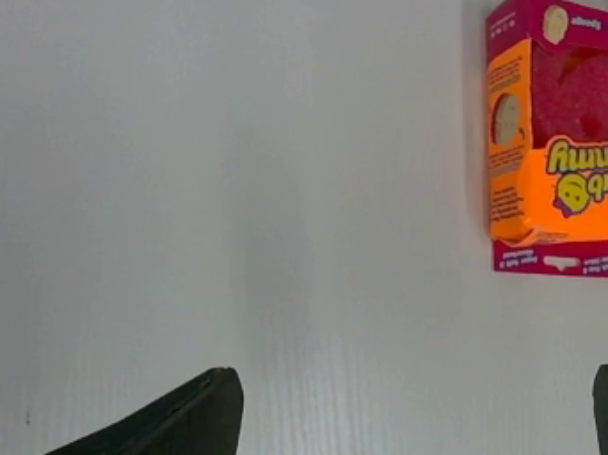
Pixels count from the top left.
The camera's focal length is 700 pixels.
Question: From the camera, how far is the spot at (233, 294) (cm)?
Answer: 33.3 cm.

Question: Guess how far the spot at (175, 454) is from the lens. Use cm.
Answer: 11.1 cm.

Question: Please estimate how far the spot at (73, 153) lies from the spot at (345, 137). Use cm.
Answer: 12.9 cm.

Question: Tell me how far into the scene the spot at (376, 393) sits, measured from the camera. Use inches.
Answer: 13.7 in.

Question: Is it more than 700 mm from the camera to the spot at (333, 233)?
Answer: No.

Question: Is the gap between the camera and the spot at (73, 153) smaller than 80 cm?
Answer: Yes.

